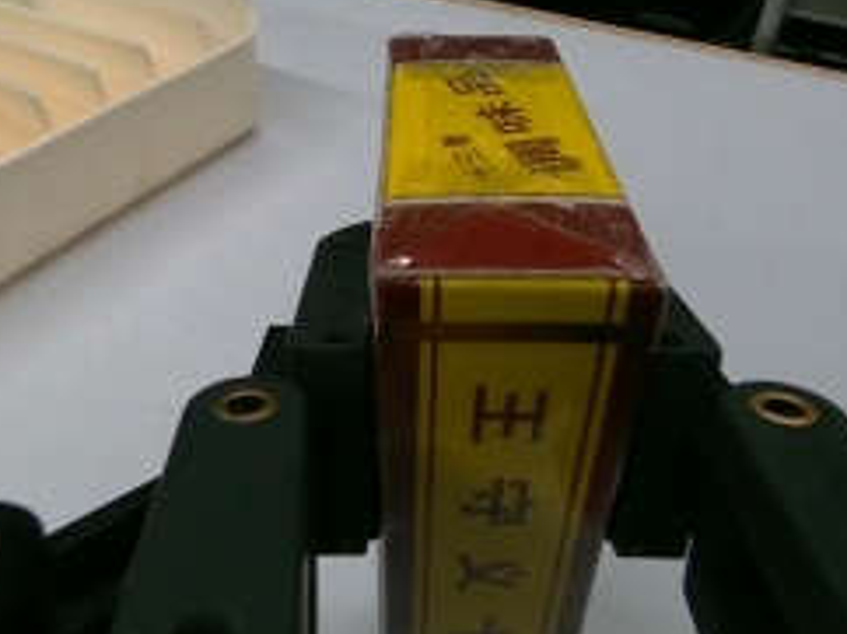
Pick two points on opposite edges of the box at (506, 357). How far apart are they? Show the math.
Physical size ~ 2.5 cm
Endpoints: (376, 357), (645, 357)
Size in pixels = 645 - 376 = 269 px
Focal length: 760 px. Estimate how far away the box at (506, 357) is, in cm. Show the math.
Depth = focal length * physical size / size in pixels = 760 * 2.5 / 269 = 7.1 cm
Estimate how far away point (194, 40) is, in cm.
32.1
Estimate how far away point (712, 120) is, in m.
0.366
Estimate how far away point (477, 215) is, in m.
0.074
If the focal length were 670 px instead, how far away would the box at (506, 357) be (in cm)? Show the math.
Depth = focal length * physical size / size in pixels = 670 * 2.5 / 269 = 6.2 cm
